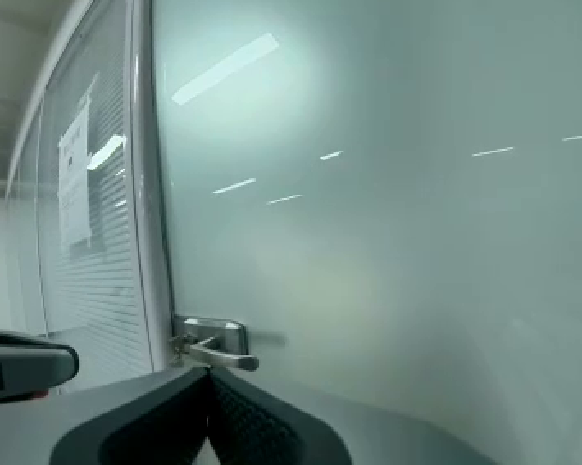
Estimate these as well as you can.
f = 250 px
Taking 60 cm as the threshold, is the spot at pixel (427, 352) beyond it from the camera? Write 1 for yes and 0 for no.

0

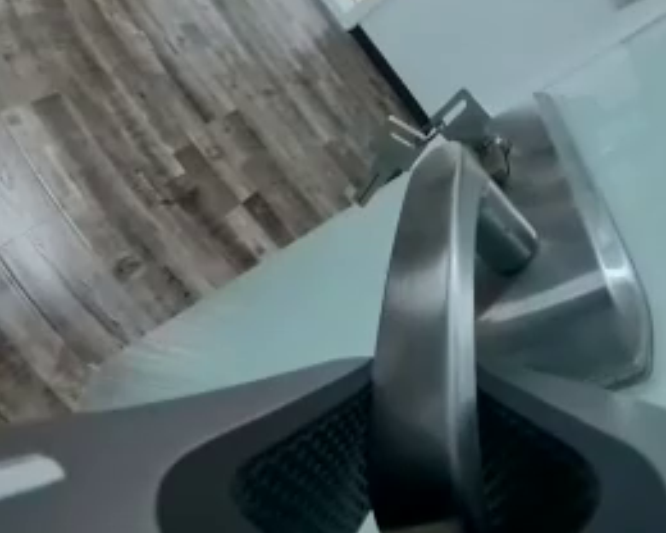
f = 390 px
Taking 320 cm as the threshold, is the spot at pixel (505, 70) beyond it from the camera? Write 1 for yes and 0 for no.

0

